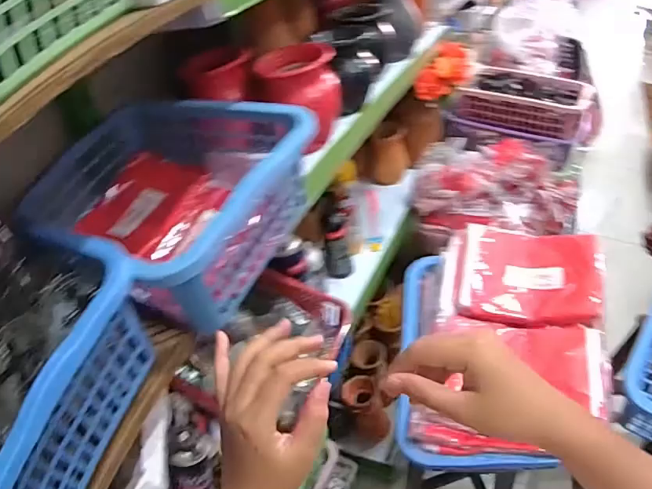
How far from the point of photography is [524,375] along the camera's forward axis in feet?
0.98

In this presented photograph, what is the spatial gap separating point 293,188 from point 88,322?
1.085 ft

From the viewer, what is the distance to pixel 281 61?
759 millimetres

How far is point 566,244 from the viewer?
794 mm

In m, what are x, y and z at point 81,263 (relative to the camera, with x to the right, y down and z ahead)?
(-0.265, 0.019, 0.467)

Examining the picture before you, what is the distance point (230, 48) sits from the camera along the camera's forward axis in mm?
807

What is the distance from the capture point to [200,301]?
51.0 cm

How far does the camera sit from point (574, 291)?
732mm

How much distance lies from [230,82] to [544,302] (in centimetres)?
65.0

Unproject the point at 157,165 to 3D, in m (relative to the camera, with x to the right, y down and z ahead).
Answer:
(-0.305, -0.137, 0.815)

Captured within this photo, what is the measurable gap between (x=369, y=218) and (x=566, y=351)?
0.70 meters

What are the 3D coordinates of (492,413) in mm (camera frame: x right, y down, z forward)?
(109, 116, 298)

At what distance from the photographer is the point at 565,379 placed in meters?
0.63

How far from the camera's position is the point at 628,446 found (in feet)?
0.89

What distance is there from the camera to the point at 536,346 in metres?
0.70
